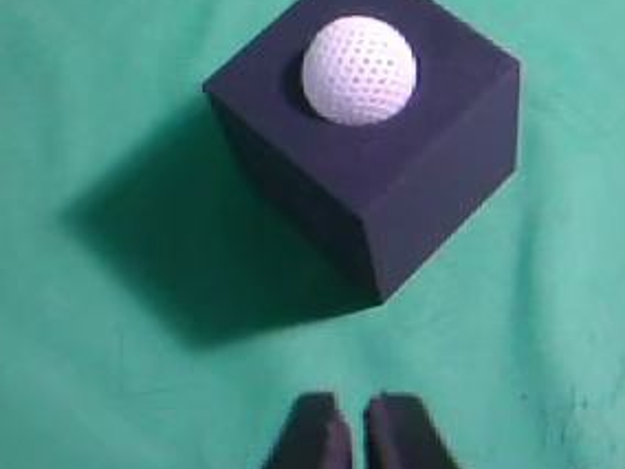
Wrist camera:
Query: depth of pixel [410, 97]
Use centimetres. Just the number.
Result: 37.2
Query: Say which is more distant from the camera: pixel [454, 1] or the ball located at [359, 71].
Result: pixel [454, 1]
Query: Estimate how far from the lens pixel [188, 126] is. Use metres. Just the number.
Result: 0.480
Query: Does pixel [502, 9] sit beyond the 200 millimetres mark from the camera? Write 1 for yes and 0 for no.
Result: 1
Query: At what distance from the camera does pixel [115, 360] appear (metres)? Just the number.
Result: 0.436
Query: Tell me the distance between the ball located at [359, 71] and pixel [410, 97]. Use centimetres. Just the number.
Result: 2.1
